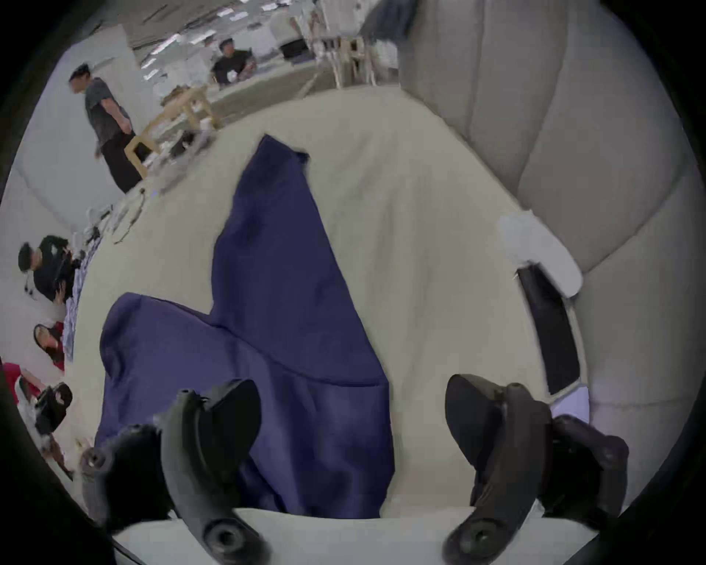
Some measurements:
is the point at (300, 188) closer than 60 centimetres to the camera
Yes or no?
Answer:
yes
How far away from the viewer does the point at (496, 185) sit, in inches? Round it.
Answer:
10 inches
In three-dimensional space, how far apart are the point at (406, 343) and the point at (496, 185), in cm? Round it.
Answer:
28 centimetres
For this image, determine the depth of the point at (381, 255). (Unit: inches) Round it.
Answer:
9 inches
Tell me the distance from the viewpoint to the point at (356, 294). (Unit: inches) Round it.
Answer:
8 inches
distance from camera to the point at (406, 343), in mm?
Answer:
188 millimetres
